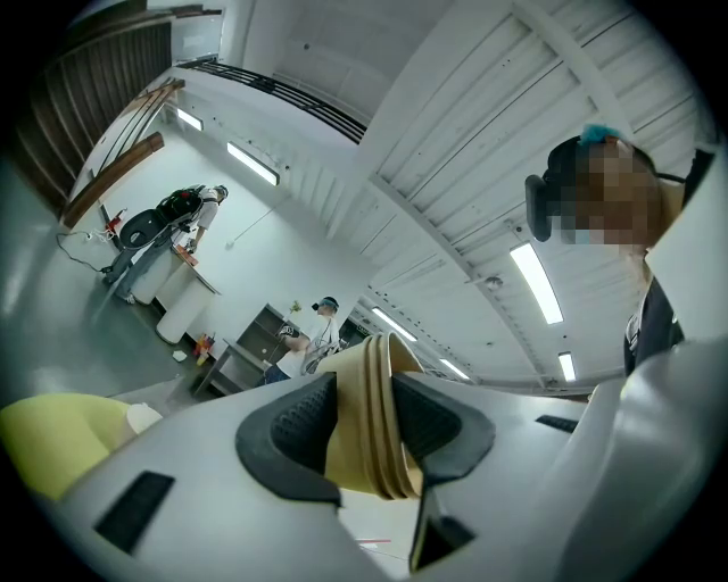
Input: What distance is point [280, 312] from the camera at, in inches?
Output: 79.2in
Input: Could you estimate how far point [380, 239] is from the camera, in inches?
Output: 93.0in
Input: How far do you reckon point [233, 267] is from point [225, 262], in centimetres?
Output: 14.2cm
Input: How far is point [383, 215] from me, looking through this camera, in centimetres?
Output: 202.8cm
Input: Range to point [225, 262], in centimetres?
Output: 188.0cm
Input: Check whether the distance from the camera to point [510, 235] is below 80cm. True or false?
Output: false
